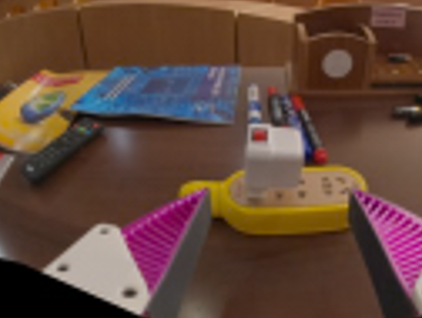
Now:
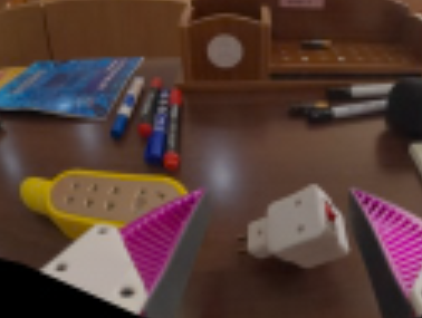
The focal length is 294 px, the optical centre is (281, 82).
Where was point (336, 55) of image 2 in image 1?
[417, 68]
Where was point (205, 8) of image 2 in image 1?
[312, 25]
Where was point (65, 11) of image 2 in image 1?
[102, 16]
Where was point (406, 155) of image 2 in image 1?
out of view
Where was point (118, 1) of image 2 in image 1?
[161, 8]
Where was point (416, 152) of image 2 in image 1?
out of view
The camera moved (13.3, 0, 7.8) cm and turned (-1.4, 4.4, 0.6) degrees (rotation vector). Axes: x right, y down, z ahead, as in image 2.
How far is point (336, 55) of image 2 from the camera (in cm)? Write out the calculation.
Match in image 1: (417, 68)
Lens distortion: too large to triangulate
Depth ≈ 47.2 cm
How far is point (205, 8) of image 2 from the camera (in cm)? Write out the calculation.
Match in image 1: (312, 25)
Lens distortion: small
With the camera's turn undone = (312, 25) rotated by (1.4, -4.4, -0.6) degrees = (289, 18)
Parallax in x = 289 - 205 = 84 px
Pixels from centre = 289 - 281 = 8 px
Depth = (focal length × move right - pixels from centre × move ahead) / parallax = (294 × 13.3 - 8 × 7.8) / 84 = (3910.2 - 62.4) / 84 = 3847.8 / 84 = 45.8 cm
